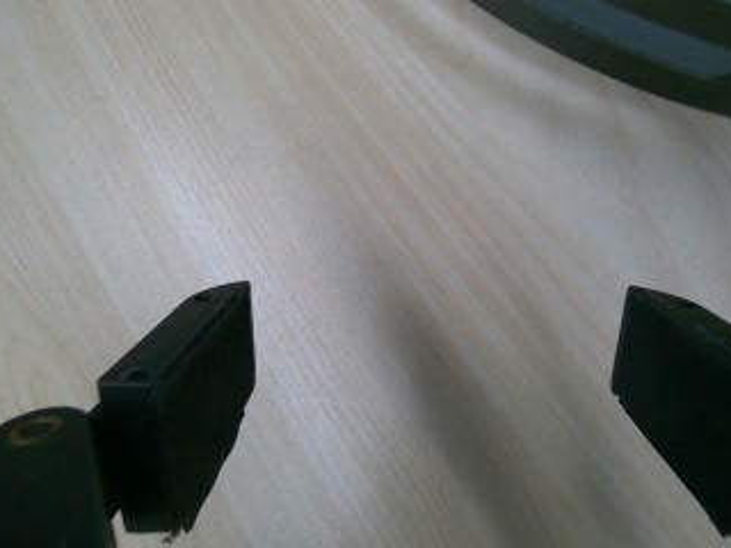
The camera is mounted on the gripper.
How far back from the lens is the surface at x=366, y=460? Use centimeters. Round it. 14 centimeters
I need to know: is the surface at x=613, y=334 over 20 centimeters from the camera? no
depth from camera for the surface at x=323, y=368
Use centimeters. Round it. 14 centimeters
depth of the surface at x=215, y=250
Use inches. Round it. 6 inches
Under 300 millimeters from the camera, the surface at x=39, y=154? yes
